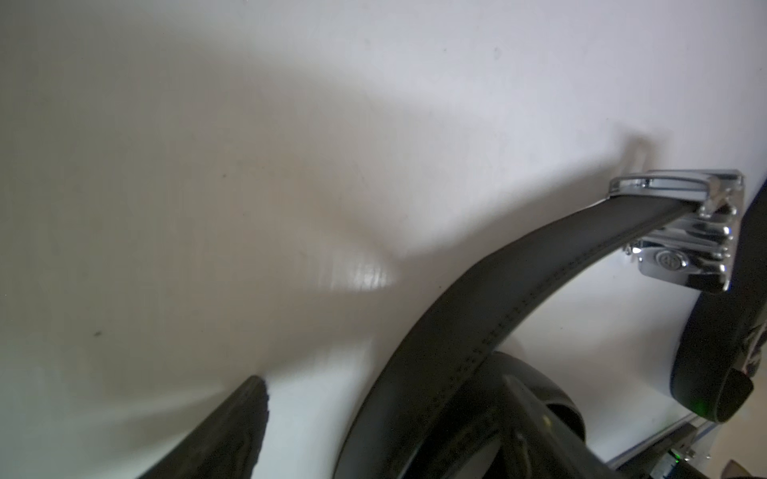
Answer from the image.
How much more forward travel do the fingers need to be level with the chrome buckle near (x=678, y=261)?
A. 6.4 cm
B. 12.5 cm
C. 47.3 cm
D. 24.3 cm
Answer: A
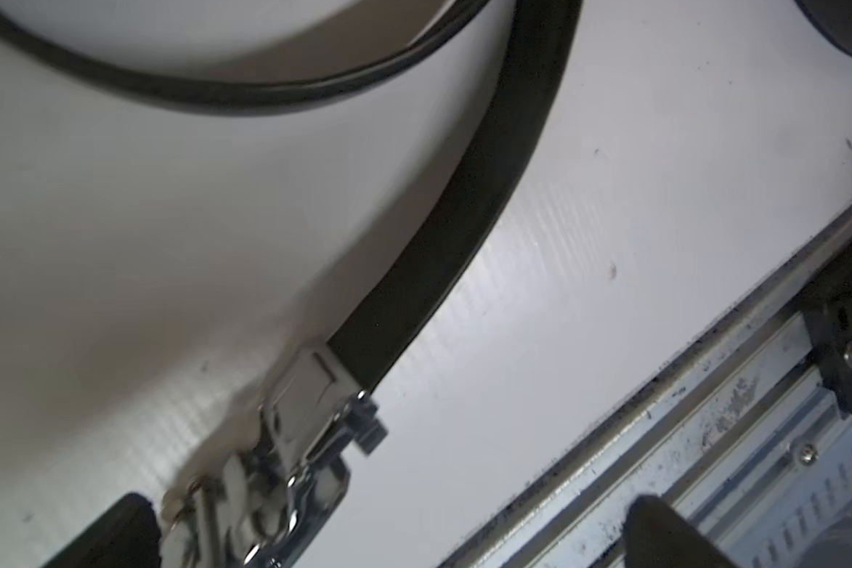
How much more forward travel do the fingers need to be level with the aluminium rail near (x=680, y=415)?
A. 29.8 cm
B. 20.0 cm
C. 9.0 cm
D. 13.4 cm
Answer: C
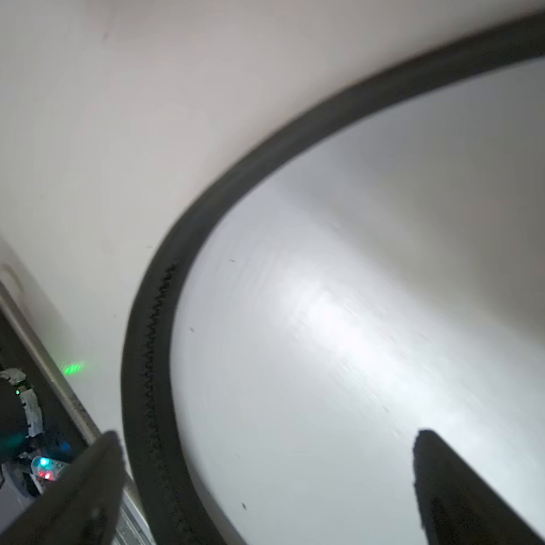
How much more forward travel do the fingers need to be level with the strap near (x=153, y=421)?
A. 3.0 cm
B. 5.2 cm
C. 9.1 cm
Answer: C
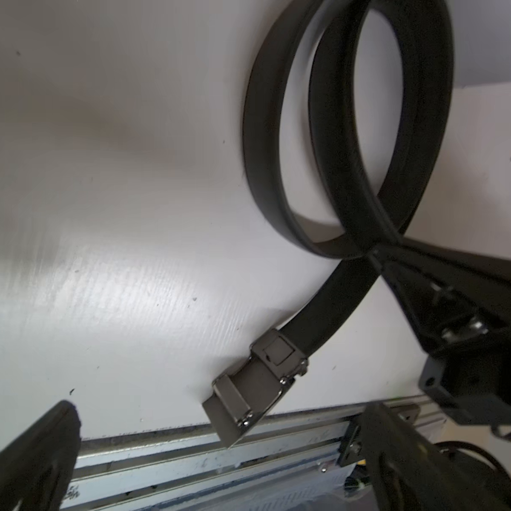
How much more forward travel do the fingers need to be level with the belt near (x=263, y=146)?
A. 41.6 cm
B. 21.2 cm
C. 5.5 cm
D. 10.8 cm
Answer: D
